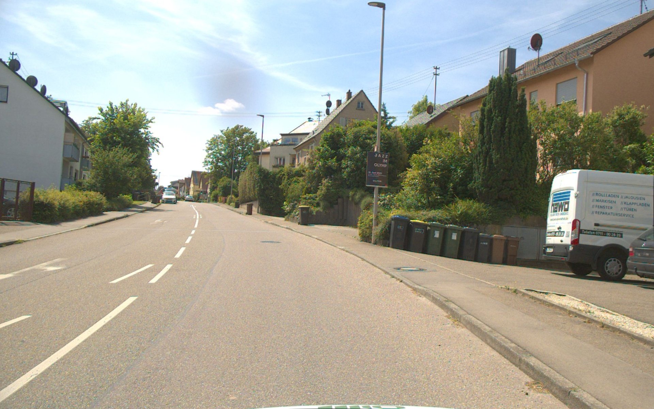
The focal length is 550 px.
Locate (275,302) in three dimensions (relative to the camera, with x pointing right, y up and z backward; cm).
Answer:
(-91, -153, -870)

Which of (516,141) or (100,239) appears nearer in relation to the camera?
(516,141)

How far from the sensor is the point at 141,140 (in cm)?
5134

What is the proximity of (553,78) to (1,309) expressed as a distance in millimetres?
26825

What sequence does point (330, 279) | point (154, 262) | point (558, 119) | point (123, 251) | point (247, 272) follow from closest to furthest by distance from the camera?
point (330, 279) < point (247, 272) < point (154, 262) < point (123, 251) < point (558, 119)

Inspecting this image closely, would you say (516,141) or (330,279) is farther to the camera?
(516,141)

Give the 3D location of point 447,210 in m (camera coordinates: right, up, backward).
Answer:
(4.16, -0.31, -19.97)

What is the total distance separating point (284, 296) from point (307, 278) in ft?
6.97

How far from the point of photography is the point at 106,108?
5147 cm

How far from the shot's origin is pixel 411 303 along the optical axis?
8.79 metres

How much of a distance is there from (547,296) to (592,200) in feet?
20.7

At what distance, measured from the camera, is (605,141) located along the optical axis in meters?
22.0

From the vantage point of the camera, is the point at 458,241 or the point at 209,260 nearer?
the point at 209,260

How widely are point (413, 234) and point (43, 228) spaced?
49.6 ft

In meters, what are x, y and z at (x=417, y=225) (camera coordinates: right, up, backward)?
(2.88, -0.77, -18.71)

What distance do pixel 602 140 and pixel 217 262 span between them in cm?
1549

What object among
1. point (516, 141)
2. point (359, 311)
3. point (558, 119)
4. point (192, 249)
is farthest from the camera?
point (558, 119)

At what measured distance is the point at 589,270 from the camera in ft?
50.7

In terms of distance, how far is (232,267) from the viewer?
43.7 ft

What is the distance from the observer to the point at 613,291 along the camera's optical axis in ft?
34.8

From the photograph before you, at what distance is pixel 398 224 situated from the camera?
1879 cm

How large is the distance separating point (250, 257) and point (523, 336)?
33.7ft

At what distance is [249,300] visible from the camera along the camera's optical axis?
8.82 metres
